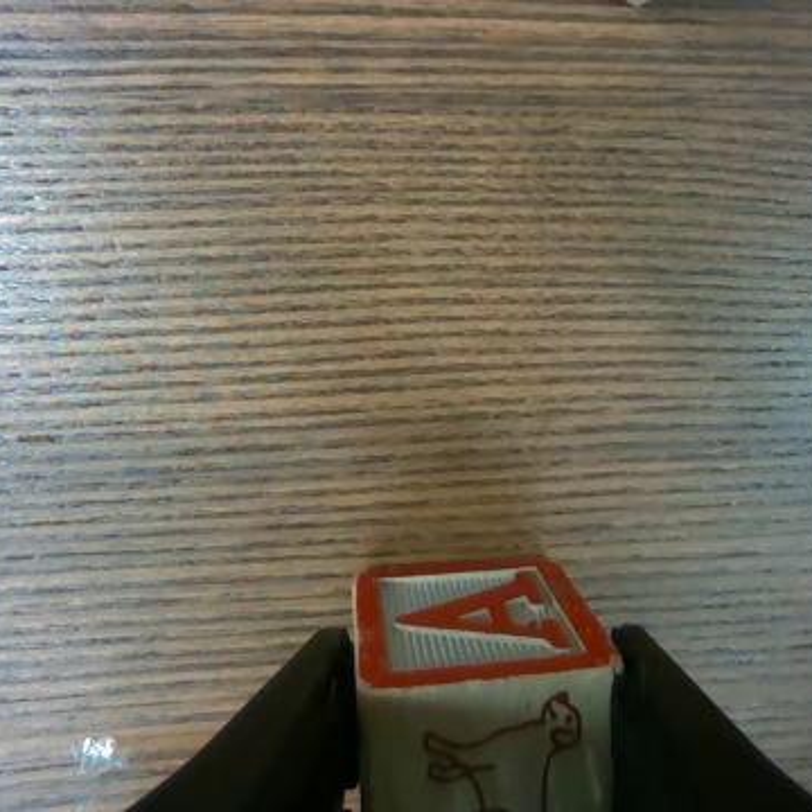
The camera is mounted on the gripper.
how far is the small pale wooden cube away from the gripper tips
Measure in centimetres. The Euclidean distance from the gripper fingertips to the small pale wooden cube is 1.5cm.
